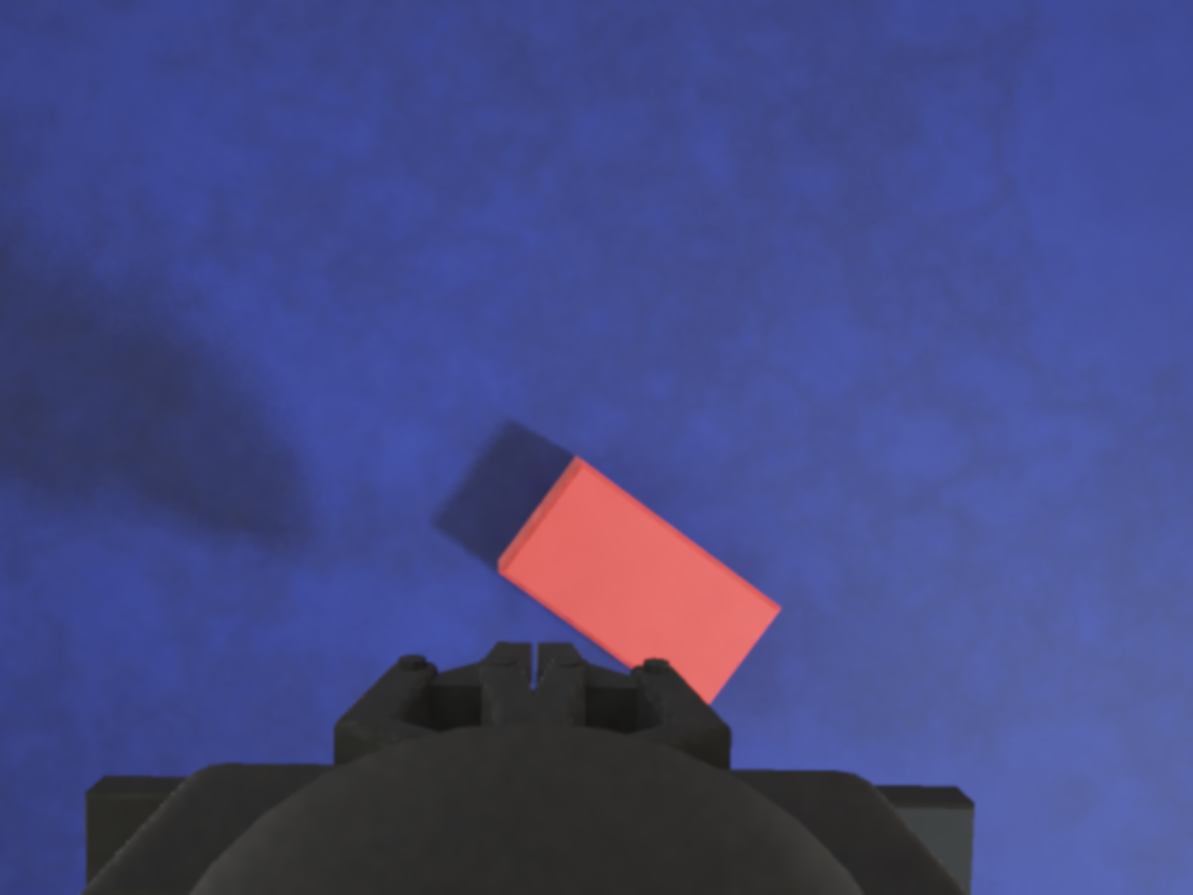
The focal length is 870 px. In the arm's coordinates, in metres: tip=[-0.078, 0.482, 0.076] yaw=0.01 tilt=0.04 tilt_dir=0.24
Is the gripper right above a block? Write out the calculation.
Block: at (634, 582)
Spot straight below the gripper: (527, 623)
Gap right in the picture ≈ 0.025 m
Gap up in the picture ≈ 0.015 m
Picture right, in the arm's axes = (cos(yaw), sin(yaw)) = (cos(0.01), sin(0.01)) = (1.000, 0.010)
Picture up, in the arm's axes = (-sin(yaw), cos(yaw)) = (-0.010, 1.000)
Move = gap right × picture right + gap up × picture up = 0.025 × (1.000, 0.010) + 0.015 × (-0.010, 1.000) = (0.025, 0.015) m
Target = tip + move = (-0.078, 0.482) + (0.025, 0.015) = (-0.053, 0.497) m
Distance to move = √(0.025² + 0.015²) = 0.029 m
Lined up (within 0.02 m)? 0.029 ≥ 0.02, so no
